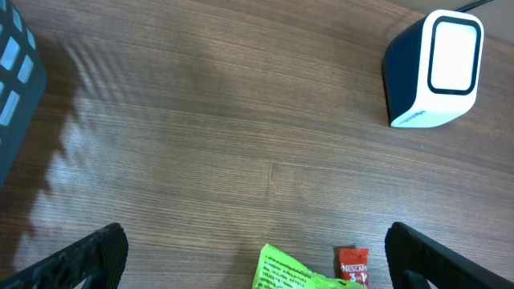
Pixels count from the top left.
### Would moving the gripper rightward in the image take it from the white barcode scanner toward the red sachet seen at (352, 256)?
no

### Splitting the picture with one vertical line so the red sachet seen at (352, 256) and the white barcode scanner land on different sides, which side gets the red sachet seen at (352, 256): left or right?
left

